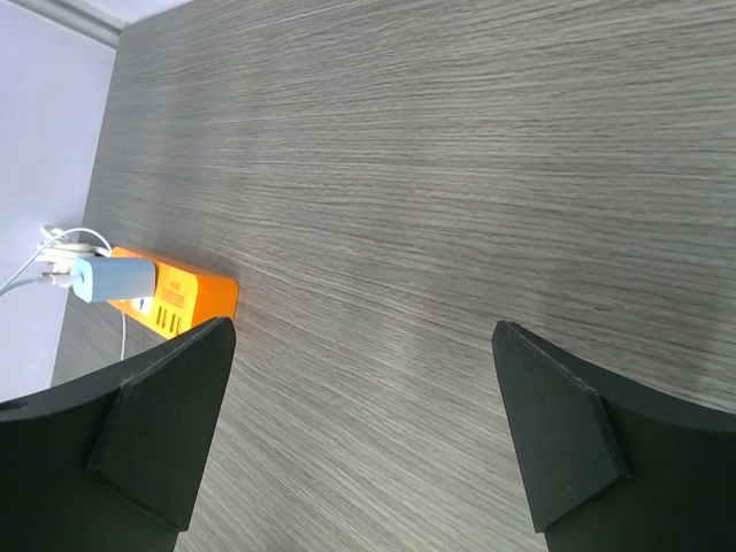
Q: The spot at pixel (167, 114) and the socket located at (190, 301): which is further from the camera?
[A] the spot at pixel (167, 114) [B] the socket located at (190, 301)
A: [A] the spot at pixel (167, 114)
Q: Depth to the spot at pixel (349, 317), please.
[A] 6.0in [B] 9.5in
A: [B] 9.5in
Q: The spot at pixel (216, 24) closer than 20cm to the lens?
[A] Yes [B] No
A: [B] No
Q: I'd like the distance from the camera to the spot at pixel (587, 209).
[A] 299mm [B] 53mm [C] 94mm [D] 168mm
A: [D] 168mm
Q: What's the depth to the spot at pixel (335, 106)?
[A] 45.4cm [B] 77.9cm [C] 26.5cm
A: [C] 26.5cm
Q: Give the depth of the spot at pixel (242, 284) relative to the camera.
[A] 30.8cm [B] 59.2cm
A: [A] 30.8cm
